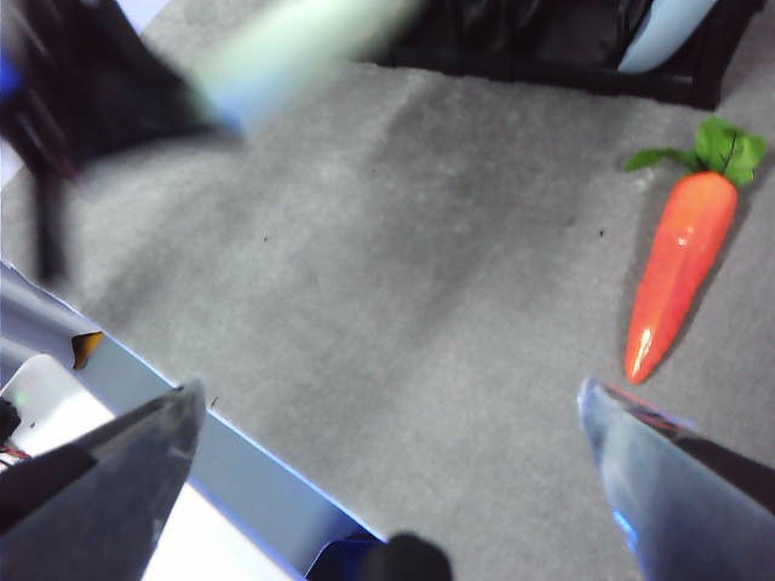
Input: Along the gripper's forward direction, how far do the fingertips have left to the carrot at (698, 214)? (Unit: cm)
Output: 21.7 centimetres
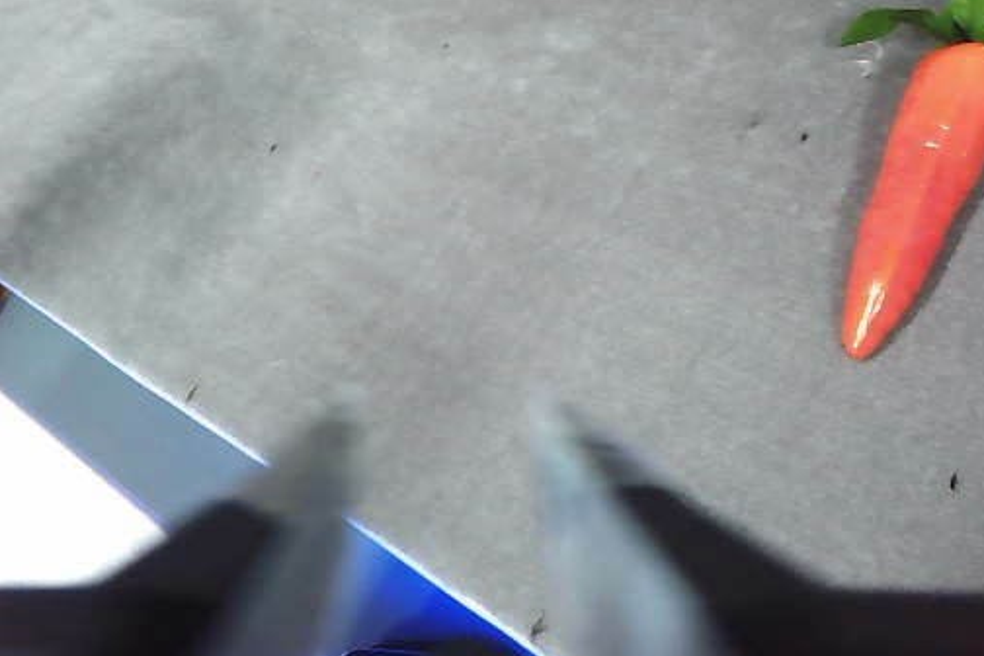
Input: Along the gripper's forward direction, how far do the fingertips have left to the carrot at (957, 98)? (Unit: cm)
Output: 23.9 centimetres
